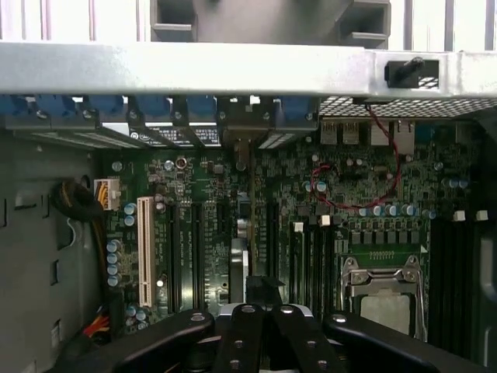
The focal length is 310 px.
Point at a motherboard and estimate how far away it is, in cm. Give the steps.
Pixel: (320, 221)
Edge pixels: (107, 225), (430, 231)
Size in pixels = sqrt((430 - 107)**2 + (231 - 225)**2) = 323 px
True size ~ 27.2 cm
Depth = focal length * true size / size in pixels = 310 * 27.2 / 323 = 26.1 cm
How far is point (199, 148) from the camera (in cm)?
24.6
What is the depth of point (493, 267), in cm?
26.1
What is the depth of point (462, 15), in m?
0.281
